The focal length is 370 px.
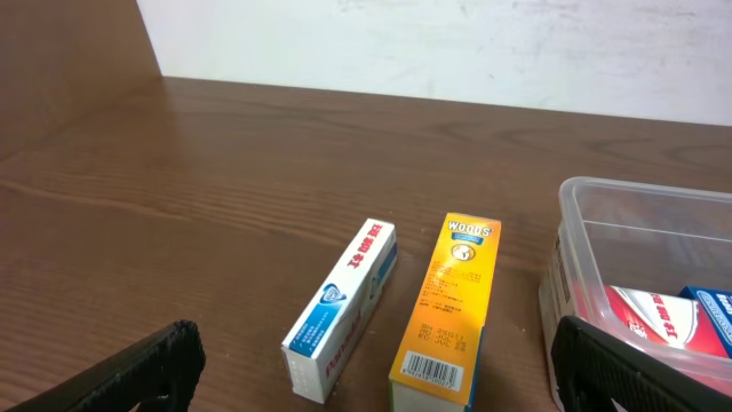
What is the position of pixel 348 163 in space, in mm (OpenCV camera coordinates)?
(-25, -52, 448)

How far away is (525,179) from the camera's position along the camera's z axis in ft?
1.382

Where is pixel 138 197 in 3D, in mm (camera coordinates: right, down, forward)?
(-248, -10, 397)

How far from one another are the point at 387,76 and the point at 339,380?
1.537 ft

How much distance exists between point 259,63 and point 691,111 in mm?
654

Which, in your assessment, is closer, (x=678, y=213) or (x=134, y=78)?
(x=678, y=213)

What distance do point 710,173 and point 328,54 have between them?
20.80 inches

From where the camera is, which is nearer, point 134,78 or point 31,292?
point 31,292

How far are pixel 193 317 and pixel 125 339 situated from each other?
47 millimetres

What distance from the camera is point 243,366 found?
0.820 ft

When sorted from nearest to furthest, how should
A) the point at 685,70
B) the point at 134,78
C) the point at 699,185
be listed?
the point at 699,185 → the point at 685,70 → the point at 134,78

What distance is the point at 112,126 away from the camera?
527 mm

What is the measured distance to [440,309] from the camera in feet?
0.710

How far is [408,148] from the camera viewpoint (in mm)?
474

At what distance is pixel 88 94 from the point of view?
1.846ft

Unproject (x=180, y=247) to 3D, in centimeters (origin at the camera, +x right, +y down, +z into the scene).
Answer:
(-17.3, 3.8, 33.8)

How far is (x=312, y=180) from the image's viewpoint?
0.421 meters

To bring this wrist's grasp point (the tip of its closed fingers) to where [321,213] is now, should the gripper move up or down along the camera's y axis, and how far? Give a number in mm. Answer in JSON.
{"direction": "up", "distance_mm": 27}

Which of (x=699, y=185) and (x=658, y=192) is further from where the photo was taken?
(x=699, y=185)

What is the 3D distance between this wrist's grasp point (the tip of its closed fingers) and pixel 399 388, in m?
0.111

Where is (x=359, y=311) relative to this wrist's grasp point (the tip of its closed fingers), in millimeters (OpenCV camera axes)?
(-5, 37, 154)

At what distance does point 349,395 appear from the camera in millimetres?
236

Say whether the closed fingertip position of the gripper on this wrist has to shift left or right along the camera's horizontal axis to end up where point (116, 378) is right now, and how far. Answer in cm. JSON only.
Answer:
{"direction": "left", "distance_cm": 4.7}

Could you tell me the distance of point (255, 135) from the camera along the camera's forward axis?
0.504 metres

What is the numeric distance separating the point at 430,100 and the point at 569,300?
1.443ft

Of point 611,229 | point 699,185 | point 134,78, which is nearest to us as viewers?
point 611,229

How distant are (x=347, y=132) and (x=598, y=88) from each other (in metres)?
0.362
